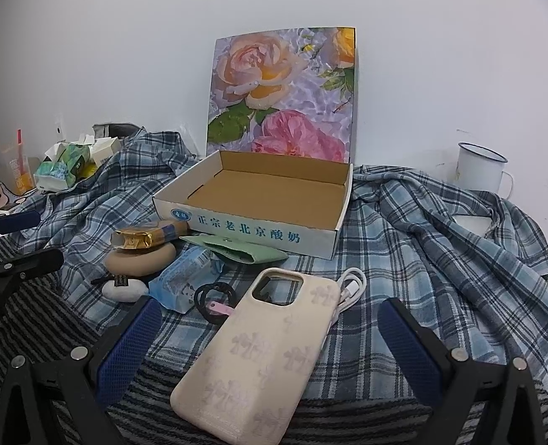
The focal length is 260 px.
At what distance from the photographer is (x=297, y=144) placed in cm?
45.6

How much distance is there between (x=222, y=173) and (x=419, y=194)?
0.329 meters

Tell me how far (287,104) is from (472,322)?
1.447 feet

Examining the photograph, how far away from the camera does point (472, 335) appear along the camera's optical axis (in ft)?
0.478

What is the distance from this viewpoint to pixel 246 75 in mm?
456

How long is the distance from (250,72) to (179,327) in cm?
46.8

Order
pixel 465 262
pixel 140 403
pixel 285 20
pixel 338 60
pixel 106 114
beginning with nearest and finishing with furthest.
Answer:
pixel 140 403
pixel 465 262
pixel 338 60
pixel 285 20
pixel 106 114

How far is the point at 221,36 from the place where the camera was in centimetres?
47.1

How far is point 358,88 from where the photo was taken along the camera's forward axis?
0.460 m

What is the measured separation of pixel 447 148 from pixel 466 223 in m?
0.227

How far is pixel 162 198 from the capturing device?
0.332 m

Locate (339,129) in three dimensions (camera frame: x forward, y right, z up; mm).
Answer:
(422, 116, 164)

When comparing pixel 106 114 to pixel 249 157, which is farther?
pixel 106 114

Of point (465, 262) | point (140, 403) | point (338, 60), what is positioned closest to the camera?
point (140, 403)

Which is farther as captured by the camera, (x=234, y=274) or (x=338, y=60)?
(x=338, y=60)

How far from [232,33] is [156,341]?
597 millimetres

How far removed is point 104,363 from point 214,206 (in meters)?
0.318

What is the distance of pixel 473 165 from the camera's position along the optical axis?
339 millimetres

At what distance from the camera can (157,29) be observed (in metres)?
0.490

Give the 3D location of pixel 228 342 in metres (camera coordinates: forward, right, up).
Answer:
(0.159, -0.030, -0.081)

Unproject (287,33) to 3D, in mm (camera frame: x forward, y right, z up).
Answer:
(405, 29, 370)

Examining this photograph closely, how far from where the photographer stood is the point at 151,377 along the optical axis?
143mm

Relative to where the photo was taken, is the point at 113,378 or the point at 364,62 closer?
the point at 113,378
